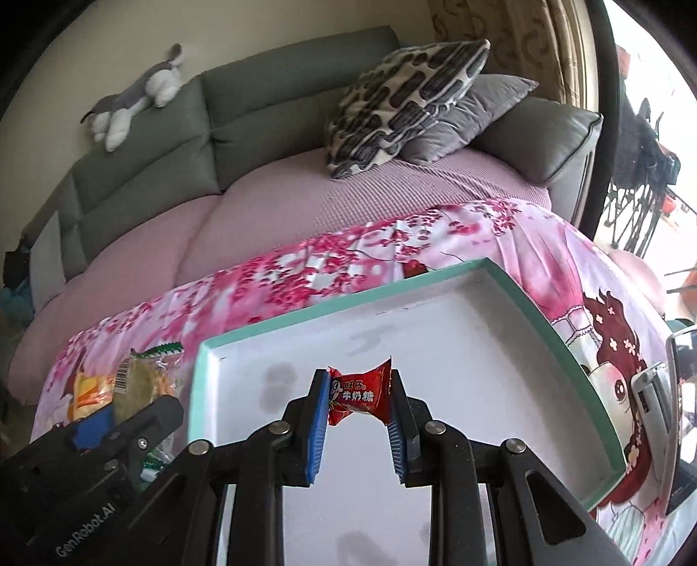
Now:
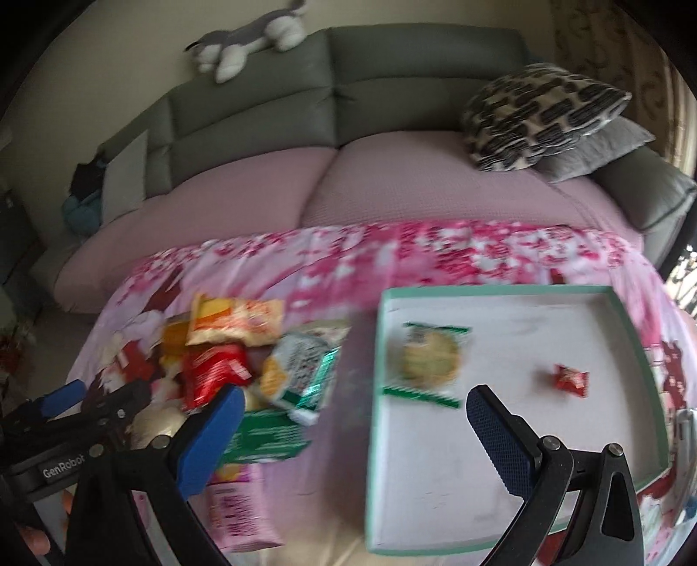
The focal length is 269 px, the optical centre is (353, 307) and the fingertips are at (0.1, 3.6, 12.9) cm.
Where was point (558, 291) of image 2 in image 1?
[411, 285]
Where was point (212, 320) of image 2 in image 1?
[87, 397]
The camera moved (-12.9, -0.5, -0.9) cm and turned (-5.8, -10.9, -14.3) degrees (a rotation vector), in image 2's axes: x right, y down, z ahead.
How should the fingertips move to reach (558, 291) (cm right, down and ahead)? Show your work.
Match in image 1: (411, 285)
Lens distortion: too large to triangulate
Depth: about 23.0 cm
Right of the camera: about 22.3 cm
Down from the camera: about -1.8 cm
Offset = (right, down, depth) - fingertips = (22.3, -1.8, 23.0) - (0.1, 3.6, 12.9) = (22.2, -5.4, 10.1) cm
Between the fingers? no
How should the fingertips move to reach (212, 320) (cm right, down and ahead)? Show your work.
Match in image 1: (87, 397)
Lens distortion: too large to triangulate
Depth: about 23.4 cm
Right of the camera: about -13.6 cm
Down from the camera: about 1.3 cm
Offset = (right, down, depth) - fingertips = (-13.6, 1.3, 23.4) - (0.1, 3.6, 12.9) = (-13.7, -2.3, 10.5) cm
Between the fingers? no
